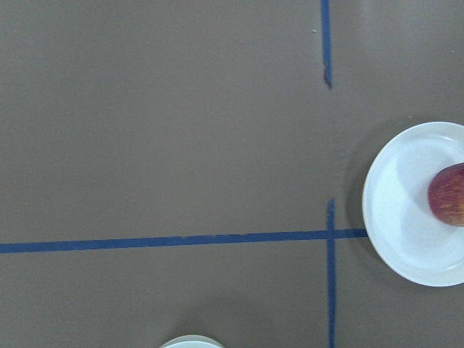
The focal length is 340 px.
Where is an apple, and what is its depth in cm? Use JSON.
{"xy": [448, 193], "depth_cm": 34.7}
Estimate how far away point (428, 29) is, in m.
0.371
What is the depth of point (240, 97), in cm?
35.8
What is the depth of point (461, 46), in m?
0.372
